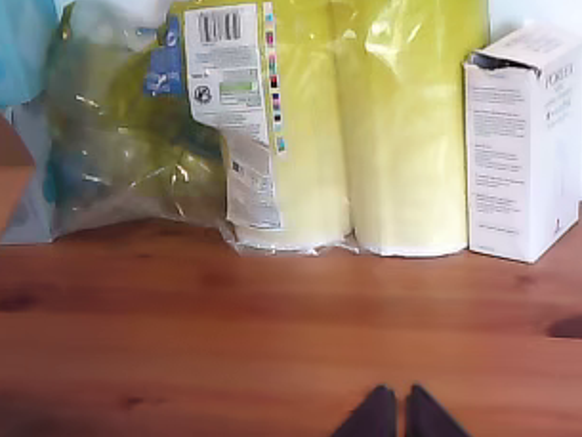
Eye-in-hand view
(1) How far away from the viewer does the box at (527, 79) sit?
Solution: It's 22.9 inches away.
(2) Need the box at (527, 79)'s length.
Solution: It's about 6.8 inches long.
